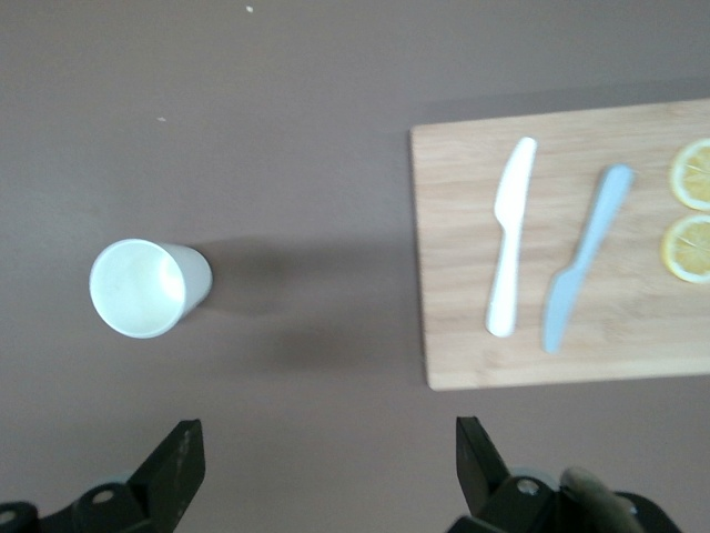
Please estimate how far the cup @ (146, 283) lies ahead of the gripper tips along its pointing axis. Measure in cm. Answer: 22.7
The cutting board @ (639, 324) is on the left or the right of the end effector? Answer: right
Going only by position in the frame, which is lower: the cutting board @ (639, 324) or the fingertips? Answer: the fingertips
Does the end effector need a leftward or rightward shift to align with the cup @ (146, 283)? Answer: left
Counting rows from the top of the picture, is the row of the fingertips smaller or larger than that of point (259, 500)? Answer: smaller
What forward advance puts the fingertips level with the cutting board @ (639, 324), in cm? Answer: 21.5
